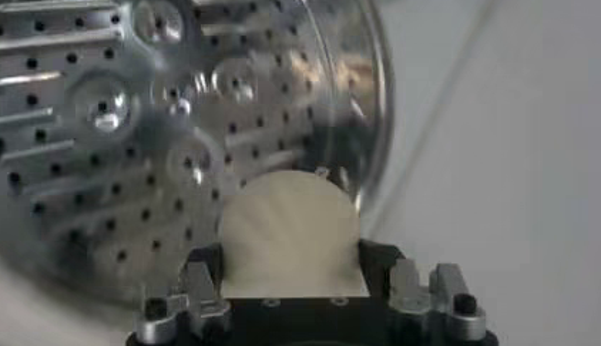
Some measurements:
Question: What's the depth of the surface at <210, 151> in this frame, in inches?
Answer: approximately 13.8 inches

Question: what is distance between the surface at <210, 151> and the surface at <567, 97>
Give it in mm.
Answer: approximately 431 millimeters

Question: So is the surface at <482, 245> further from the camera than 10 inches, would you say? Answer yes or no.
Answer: yes

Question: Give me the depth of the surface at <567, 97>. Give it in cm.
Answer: approximately 55.1 centimeters

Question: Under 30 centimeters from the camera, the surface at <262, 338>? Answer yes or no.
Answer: yes

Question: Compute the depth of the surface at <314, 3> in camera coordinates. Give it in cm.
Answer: approximately 38.4 centimeters

